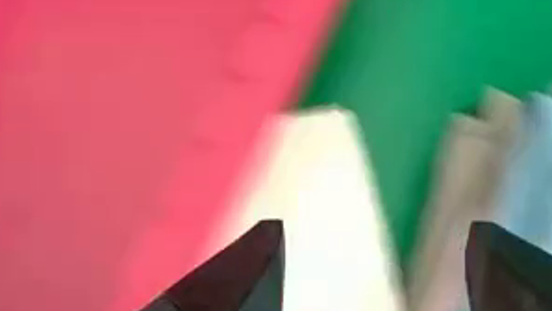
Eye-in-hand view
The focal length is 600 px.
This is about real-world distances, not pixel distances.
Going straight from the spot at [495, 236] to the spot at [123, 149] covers 33cm.
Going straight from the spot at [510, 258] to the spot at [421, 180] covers 38cm.
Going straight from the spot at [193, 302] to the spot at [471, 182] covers 39cm.
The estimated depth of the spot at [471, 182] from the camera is 43cm.
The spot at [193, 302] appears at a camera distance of 7cm.
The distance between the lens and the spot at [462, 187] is 44cm.
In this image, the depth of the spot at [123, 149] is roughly 40cm.
